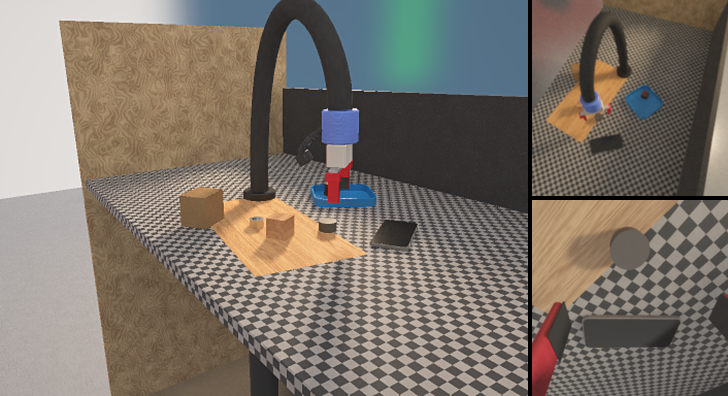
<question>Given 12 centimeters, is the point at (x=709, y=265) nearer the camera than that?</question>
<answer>No</answer>
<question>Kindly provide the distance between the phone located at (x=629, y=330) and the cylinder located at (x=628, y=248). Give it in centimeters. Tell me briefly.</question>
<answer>It comes to 13.6 centimeters.</answer>
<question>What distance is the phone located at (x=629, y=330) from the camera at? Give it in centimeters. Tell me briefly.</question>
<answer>The camera is 21.7 centimeters from the phone located at (x=629, y=330).</answer>
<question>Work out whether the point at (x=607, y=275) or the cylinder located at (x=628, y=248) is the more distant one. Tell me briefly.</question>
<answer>It would be the point at (x=607, y=275).</answer>
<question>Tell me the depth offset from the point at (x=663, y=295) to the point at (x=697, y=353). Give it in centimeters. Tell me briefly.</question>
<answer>by 10.5 centimeters</answer>
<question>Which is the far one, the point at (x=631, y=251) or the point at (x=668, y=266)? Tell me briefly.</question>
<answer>Farther: the point at (x=668, y=266)</answer>
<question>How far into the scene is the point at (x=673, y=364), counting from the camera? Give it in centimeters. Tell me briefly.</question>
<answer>Somewhere near 31.6 centimeters.</answer>
